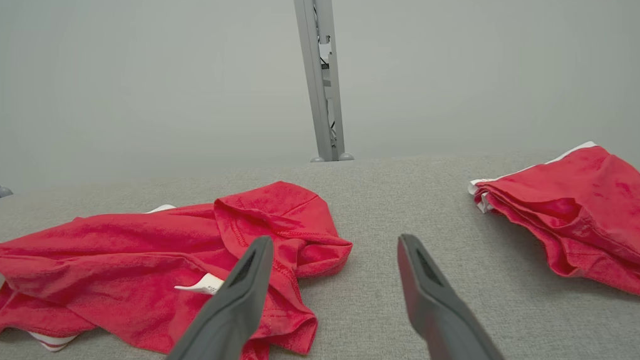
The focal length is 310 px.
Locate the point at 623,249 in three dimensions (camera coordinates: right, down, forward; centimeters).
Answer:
(21.7, 4.8, 20.3)

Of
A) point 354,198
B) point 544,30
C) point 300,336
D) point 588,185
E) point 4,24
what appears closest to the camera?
point 300,336

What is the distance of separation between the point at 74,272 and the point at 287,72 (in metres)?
0.578

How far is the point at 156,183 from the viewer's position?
1.619 feet

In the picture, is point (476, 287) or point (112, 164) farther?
point (112, 164)

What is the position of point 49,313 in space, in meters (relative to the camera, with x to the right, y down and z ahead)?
(-0.216, 0.106, 0.236)

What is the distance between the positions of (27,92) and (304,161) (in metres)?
0.693

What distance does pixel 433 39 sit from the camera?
2.132ft

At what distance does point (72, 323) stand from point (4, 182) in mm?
1030

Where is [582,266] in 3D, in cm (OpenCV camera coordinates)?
(18.2, 5.9, 19.9)

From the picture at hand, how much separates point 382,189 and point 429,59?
41.7 cm

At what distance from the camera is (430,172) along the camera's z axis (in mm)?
417

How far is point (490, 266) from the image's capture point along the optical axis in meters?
0.253

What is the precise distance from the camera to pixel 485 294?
229 mm

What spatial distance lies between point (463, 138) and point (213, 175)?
1.885 feet

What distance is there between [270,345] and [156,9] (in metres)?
0.715

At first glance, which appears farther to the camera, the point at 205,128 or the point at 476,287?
the point at 205,128

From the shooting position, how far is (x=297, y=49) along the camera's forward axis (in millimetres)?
685

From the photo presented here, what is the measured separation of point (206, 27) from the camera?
2.230 ft

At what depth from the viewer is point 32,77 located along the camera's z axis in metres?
0.760

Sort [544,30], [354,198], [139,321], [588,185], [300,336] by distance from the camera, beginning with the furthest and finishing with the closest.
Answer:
1. [544,30]
2. [354,198]
3. [588,185]
4. [139,321]
5. [300,336]

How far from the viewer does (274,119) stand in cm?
76.2

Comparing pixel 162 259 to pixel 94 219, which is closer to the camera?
pixel 162 259
